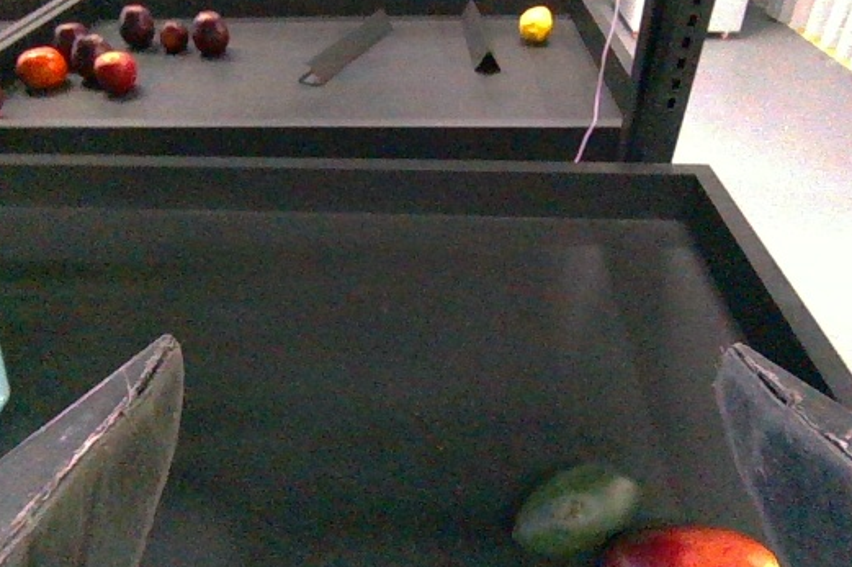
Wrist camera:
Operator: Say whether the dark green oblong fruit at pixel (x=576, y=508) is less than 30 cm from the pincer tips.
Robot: No.
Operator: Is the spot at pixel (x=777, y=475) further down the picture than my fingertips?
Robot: Yes.
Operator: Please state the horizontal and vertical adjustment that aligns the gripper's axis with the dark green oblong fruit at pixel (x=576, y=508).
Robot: 11.9 cm right, then 33.8 cm down.
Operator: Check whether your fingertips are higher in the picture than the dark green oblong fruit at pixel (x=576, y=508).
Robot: Yes.
